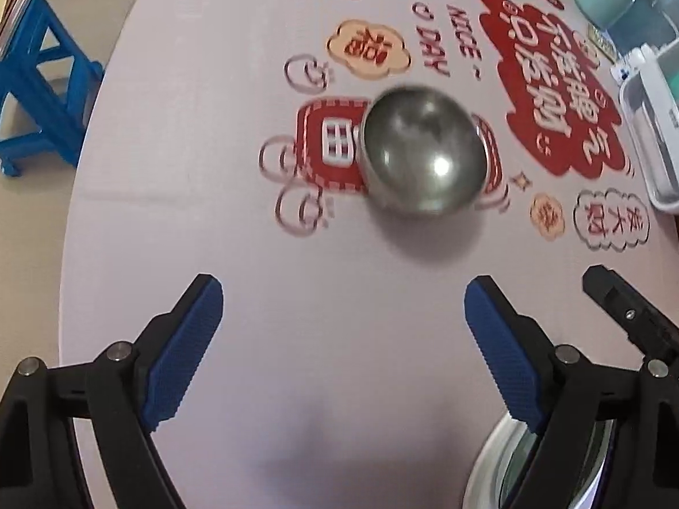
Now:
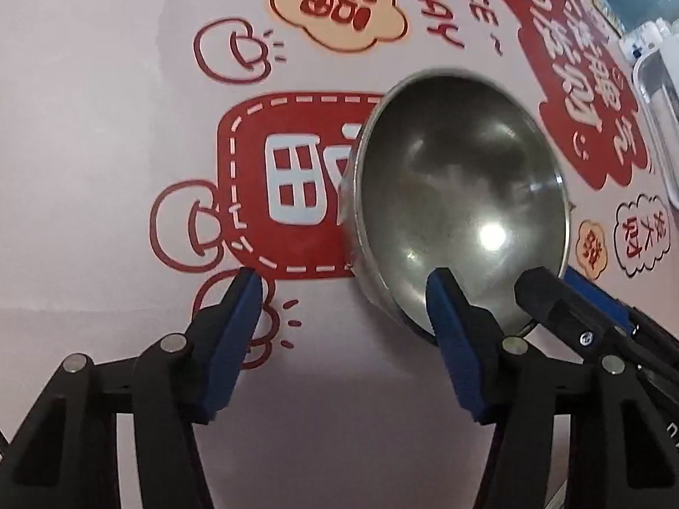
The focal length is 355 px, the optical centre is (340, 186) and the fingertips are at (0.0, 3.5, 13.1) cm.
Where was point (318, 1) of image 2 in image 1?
[355, 46]
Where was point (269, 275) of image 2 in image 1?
[319, 187]
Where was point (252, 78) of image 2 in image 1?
[316, 89]
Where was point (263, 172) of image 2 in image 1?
[320, 137]
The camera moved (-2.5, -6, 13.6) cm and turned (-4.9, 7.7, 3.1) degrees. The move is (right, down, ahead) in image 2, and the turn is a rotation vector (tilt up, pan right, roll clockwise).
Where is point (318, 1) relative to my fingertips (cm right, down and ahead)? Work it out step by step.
Match in image 1: (355, 46)
Lens distortion: too large to triangulate
Estimated depth ≈ 19.7 cm
Right of the camera ≈ -1.3 cm
Down from the camera ≈ -11.4 cm
Offset = (right, down, depth) - fingertips = (-1.3, -11.4, 19.7) - (0.0, 3.5, 13.1) = (-1.3, -14.9, 6.6) cm
Between the fingers? no
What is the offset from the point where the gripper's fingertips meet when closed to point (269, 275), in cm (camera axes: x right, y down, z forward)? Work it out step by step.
Match in image 1: (319, 187)
Lens distortion: small
Corrected for the turn = (319, 187) rotated by (4.9, -7.7, -3.1) degrees = (270, 159)
Disparity in y = 159 - 275 = -116 px
Pixels from centre = 159 - 186 = -27 px
Depth = (focal length * move down - pixels from centre * move ahead) / disparity = (355 * (-6) - (-27) * 13.6) / (-116) = (-2130 - (-367.2)) / (-116) = -1762.8 / (-116) = 15.2 cm
Right of the camera = (x - centre x) * depth / focal length = (269 - 340) * 15.2 / 355 = -3.0 cm
Down from the camera = (y - centre y) * depth / focal length = (275 - 186) * 15.2 / 355 = 3.8 cm
Offset = (right, down, depth) - fingertips = (-3.0, 3.8, 15.2) - (0.0, 3.5, 13.1) = (-3.0, 0.3, 2.1) cm
Between the fingers? no
